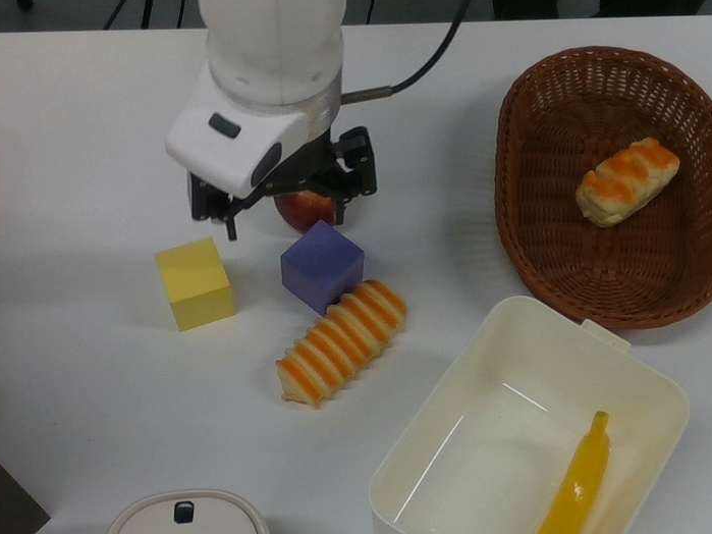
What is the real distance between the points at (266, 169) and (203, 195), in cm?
12.2
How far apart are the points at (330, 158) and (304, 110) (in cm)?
11.5
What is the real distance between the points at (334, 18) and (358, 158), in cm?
17.9
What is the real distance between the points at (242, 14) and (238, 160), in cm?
9.9
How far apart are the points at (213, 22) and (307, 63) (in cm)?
6.0
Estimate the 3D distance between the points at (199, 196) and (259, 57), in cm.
19.1
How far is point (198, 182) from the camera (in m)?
0.678
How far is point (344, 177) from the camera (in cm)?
74.1
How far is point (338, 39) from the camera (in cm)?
55.9
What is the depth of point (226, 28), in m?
0.509
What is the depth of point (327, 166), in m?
0.695
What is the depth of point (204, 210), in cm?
71.5
